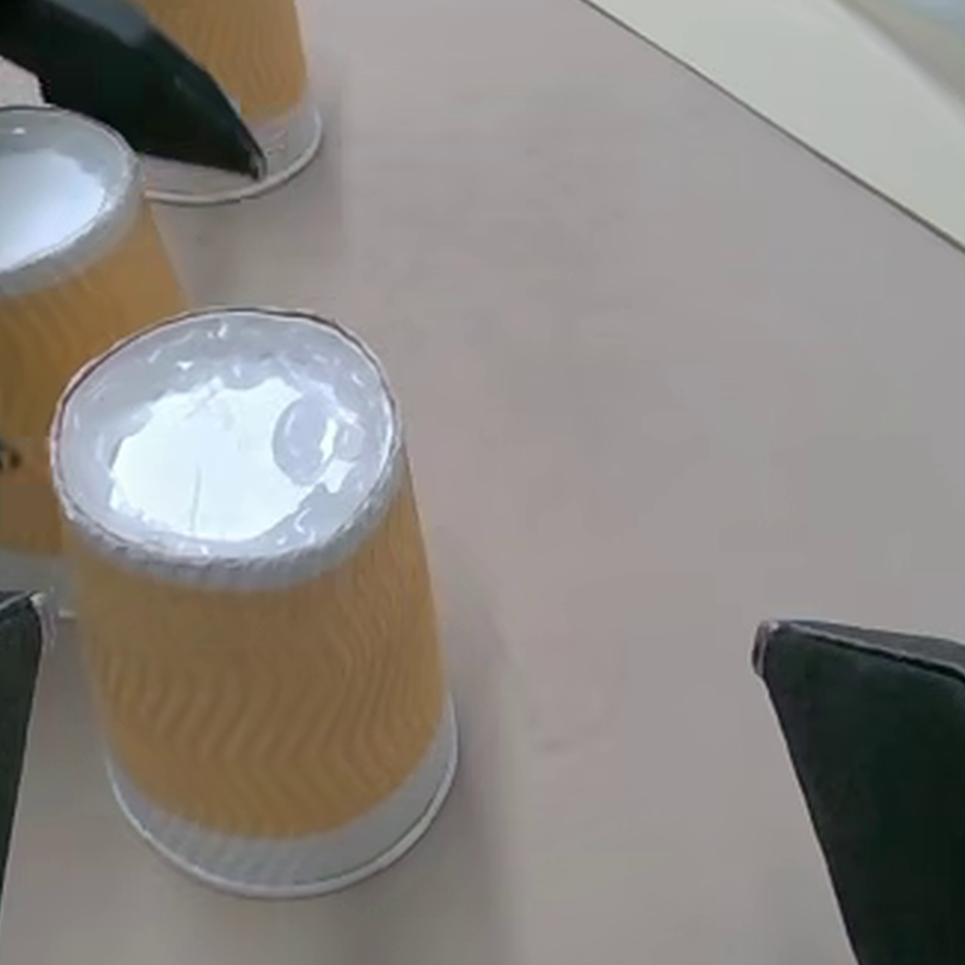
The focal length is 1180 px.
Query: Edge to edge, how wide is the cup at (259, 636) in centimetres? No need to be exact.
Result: 6 centimetres
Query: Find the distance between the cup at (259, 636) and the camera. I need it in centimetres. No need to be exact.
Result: 18 centimetres
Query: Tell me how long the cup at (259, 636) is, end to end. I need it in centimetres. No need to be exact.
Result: 11 centimetres
